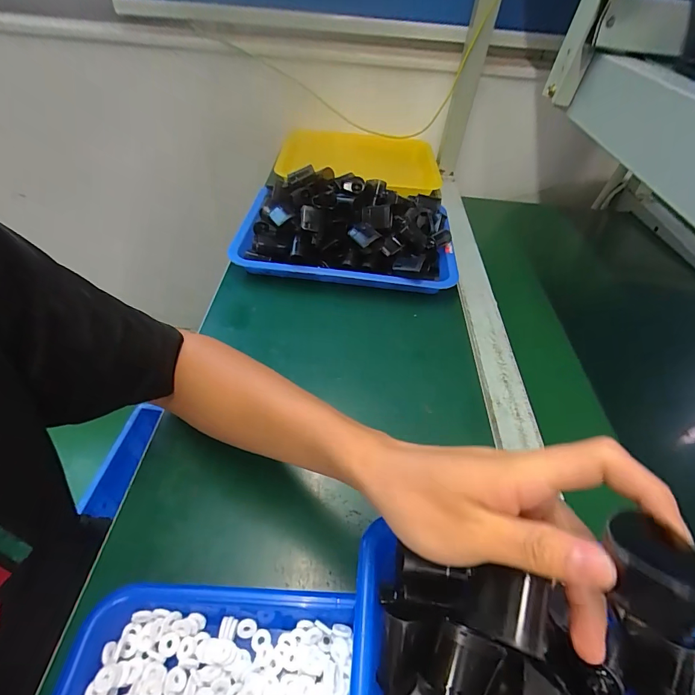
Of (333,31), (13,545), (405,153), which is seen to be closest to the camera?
(13,545)

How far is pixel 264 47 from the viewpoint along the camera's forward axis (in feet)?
2.452

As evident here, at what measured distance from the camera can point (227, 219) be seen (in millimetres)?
1090

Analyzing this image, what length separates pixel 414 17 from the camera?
0.765 m

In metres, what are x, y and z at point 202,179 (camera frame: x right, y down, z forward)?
(-0.364, -0.423, 0.989)

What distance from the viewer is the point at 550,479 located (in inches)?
7.23

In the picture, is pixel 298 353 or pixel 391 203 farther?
pixel 391 203

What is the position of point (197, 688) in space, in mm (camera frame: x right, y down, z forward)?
(-94, 215, 248)

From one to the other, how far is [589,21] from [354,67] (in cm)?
57.1

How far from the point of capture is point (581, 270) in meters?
1.308

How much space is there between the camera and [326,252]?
0.566 metres

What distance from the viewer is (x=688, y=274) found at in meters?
1.179

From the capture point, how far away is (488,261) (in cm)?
143.5

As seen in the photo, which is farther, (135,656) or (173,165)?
(173,165)

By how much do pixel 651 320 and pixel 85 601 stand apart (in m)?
1.696

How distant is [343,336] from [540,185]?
81.6 cm

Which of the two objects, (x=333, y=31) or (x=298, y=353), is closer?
(x=298, y=353)

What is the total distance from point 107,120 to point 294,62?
43.9cm

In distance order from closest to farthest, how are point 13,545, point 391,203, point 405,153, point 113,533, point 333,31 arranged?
point 13,545, point 113,533, point 391,203, point 333,31, point 405,153

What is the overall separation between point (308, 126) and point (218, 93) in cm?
20.5

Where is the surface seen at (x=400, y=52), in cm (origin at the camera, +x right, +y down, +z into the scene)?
(11.1, -61.2, 81.9)

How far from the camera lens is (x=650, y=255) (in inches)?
44.90

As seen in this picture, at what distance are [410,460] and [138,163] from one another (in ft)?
3.378
